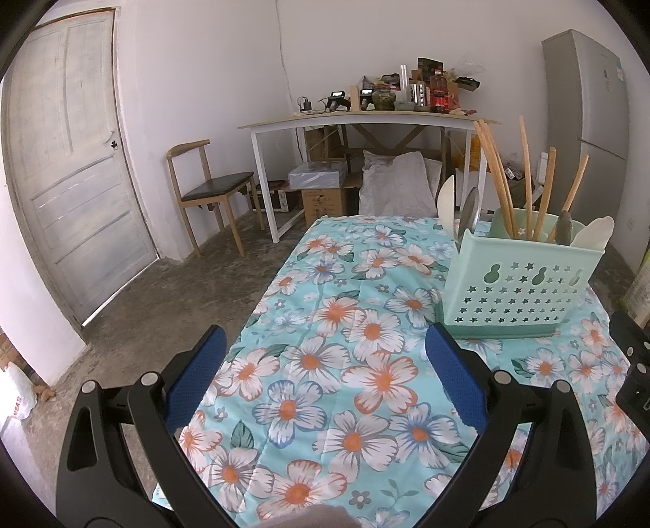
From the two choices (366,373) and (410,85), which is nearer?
(366,373)

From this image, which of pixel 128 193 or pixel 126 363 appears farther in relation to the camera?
pixel 128 193

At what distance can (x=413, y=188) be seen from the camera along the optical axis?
145.1cm

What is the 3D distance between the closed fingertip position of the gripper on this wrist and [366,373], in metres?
0.122

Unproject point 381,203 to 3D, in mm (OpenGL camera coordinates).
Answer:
(338, 338, -1490)

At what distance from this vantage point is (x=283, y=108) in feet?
7.062

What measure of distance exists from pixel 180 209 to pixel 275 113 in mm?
1401

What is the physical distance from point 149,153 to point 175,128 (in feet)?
0.846

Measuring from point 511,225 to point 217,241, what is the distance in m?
1.709

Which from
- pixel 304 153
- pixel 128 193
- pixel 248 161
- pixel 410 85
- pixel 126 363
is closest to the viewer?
pixel 126 363

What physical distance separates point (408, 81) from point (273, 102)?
4.545ft

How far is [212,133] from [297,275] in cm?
164.3

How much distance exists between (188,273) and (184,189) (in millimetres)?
546

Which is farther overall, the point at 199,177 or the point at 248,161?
the point at 248,161

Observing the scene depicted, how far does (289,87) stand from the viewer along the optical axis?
6.893 ft

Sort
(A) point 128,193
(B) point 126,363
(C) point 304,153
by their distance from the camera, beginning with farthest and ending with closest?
(C) point 304,153
(A) point 128,193
(B) point 126,363

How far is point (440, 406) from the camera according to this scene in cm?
18.3

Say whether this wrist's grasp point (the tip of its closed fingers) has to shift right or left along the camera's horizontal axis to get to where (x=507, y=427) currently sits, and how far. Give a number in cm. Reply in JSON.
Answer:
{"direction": "right", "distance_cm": 4.5}

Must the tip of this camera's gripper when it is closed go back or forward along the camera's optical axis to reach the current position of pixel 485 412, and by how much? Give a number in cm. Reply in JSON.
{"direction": "back", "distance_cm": 8.0}

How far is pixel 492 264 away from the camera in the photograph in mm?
187

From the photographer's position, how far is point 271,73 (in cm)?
187.6

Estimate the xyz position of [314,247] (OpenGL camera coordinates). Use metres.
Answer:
(-0.023, 0.021, -0.455)

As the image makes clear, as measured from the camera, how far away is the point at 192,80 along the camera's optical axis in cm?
120.7

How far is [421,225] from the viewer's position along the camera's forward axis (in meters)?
0.449

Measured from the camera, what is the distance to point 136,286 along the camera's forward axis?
4.113 feet

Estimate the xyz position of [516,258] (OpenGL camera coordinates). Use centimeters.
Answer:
(17.0, 0.0, -17.6)

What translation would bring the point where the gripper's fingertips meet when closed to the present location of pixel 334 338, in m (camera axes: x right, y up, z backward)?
(0.009, -0.049, -0.124)
